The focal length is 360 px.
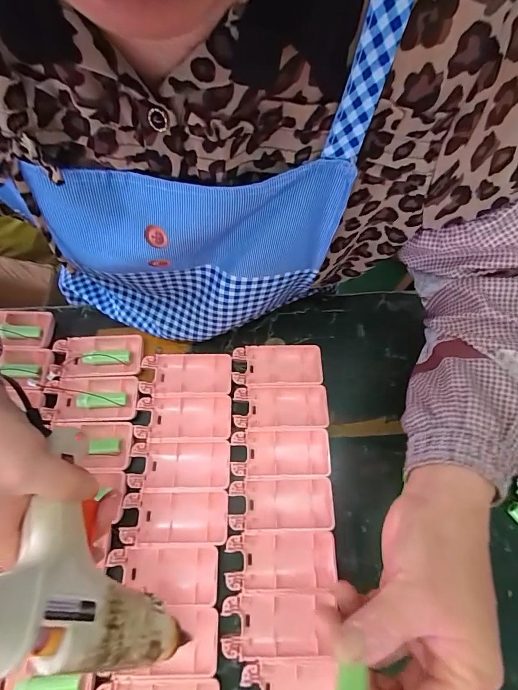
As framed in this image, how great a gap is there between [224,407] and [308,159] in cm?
23.8

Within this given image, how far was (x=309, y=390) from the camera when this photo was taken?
0.369 meters

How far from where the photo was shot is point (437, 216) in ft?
0.825

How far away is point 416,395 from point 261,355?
0.171 metres

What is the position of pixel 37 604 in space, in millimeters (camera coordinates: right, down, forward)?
(-118, 138, 189)

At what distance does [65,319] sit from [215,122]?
31.3 cm

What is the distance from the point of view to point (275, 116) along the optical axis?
20.0cm

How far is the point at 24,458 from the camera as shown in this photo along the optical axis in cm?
22.6

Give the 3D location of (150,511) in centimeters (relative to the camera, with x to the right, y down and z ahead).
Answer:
(-10.2, 15.6, 33.3)

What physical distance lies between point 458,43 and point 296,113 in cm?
8.2

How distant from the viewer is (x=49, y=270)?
25.31 inches

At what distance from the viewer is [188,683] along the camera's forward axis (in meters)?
0.275

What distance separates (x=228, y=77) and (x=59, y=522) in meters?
0.273

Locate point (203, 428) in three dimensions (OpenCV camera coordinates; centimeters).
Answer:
(-5.5, 8.3, 35.4)

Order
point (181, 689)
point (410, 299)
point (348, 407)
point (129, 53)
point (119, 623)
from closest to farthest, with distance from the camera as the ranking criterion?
point (129, 53), point (119, 623), point (181, 689), point (348, 407), point (410, 299)

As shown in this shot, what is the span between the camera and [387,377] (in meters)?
0.389

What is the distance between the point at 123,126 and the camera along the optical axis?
7.83 inches

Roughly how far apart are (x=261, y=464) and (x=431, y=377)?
7.01 inches

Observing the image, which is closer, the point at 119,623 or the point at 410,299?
the point at 119,623

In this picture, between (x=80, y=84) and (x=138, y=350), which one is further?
(x=138, y=350)

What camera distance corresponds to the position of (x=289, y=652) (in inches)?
11.25

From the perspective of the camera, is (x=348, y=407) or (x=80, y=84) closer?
(x=80, y=84)

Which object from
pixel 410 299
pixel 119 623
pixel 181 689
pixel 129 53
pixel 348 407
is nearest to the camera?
pixel 129 53
